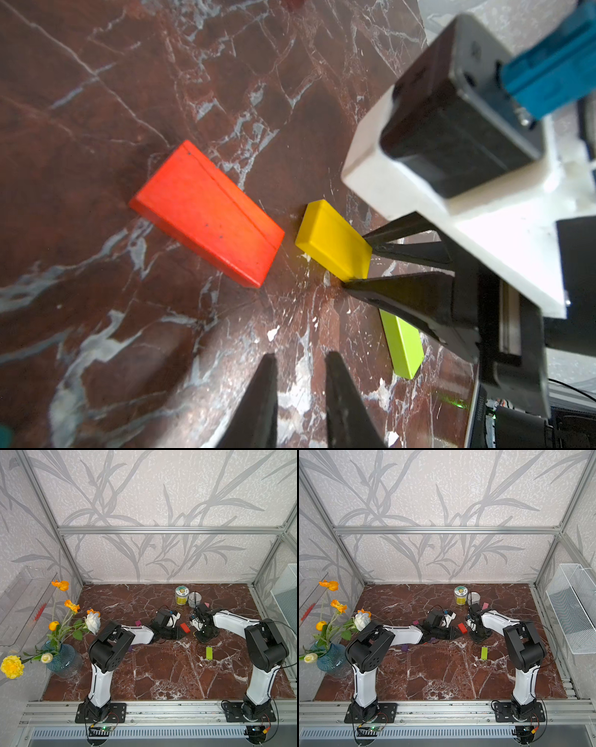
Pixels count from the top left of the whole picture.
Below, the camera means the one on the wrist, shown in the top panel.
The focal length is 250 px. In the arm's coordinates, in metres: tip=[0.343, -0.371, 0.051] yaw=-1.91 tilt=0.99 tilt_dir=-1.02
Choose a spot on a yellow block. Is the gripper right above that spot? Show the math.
Yellow block: at (332, 241)
Going straight down, the gripper lands at: (249, 349)
Gap right in the picture ≈ 0.047 m
Gap up in the picture ≈ 0.053 m
Picture right, in the arm's axes = (cos(yaw), sin(yaw)) = (cos(-1.91), sin(-1.91)) = (-0.333, -0.943)
Picture up, in the arm's axes = (-sin(yaw), cos(yaw)) = (0.943, -0.333)
Move = gap right × picture right + gap up × picture up = 0.047 × (-0.333, -0.943) + 0.053 × (0.943, -0.333) = (0.034, -0.062) m
Target = tip + move = (0.343, -0.371) + (0.034, -0.062) = (0.377, -0.433) m
Distance to move = √(0.034² + (-0.062)²) = 0.071 m
Lined up (within 0.02 m)? 0.071 ≥ 0.02, so no
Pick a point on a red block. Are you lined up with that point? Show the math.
Red block: at (205, 211)
Going straight down, the gripper lands at: (249, 349)
Gap right in the picture ≈ -0.033 m
Gap up in the picture ≈ 0.055 m
Picture right, in the arm's axes = (cos(yaw), sin(yaw)) = (cos(-1.91), sin(-1.91)) = (-0.333, -0.943)
Picture up, in the arm's axes = (-sin(yaw), cos(yaw)) = (0.943, -0.333)
Move = gap right × picture right + gap up × picture up = -0.033 × (-0.333, -0.943) + 0.055 × (0.943, -0.333) = (0.063, 0.013) m
Target = tip + move = (0.343, -0.371) + (0.063, 0.013) = (0.406, -0.358) m
Distance to move = √(0.063² + 0.013²) = 0.064 m
Lined up (within 0.02 m)? 0.064 ≥ 0.02, so no
